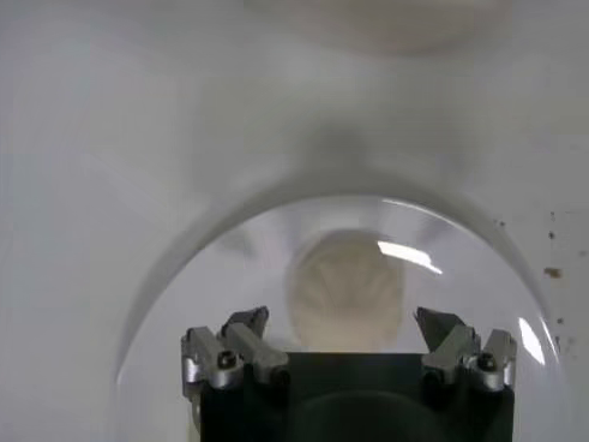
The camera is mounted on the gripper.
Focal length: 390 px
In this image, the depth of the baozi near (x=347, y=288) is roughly 27.7 centimetres.
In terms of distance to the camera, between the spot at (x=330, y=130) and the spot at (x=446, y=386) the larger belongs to the spot at (x=330, y=130).
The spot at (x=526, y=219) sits 29.6 centimetres from the camera.
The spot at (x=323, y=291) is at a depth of 27.7 centimetres.
